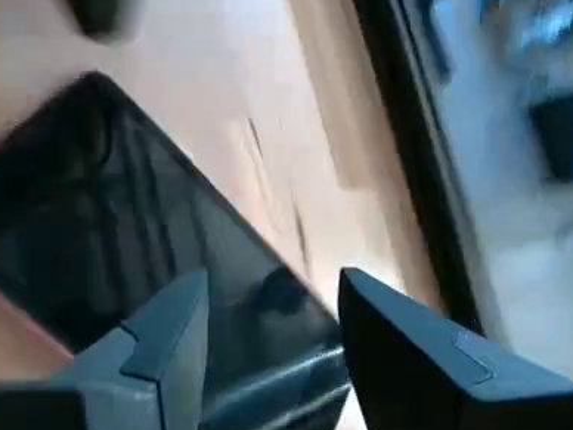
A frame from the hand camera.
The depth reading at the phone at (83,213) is 5.7 inches.
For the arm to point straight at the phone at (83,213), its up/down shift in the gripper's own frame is 0.1 inches up.
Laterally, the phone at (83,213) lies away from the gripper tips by 2.3 inches to the left.
